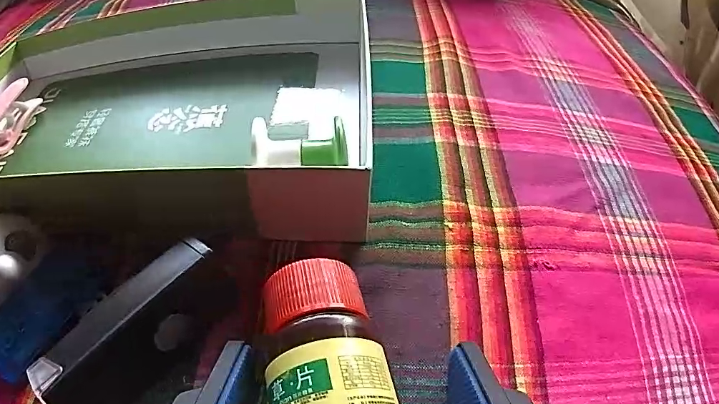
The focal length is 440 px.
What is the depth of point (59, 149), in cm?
18.7
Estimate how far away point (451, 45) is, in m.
0.244
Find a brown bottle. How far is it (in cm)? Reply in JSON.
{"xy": [336, 390], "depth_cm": 9.0}
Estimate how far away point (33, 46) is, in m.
0.222
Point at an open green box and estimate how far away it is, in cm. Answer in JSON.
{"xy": [179, 197], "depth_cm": 13.4}
